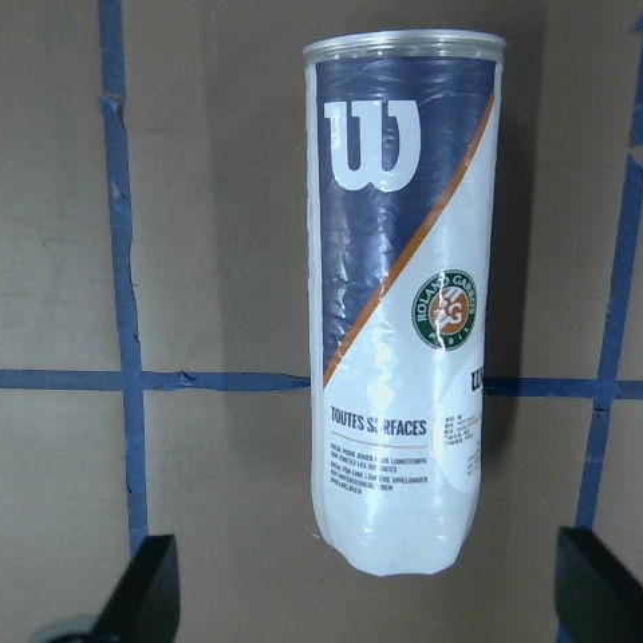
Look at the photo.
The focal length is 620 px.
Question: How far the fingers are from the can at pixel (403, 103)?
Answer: about 144 mm

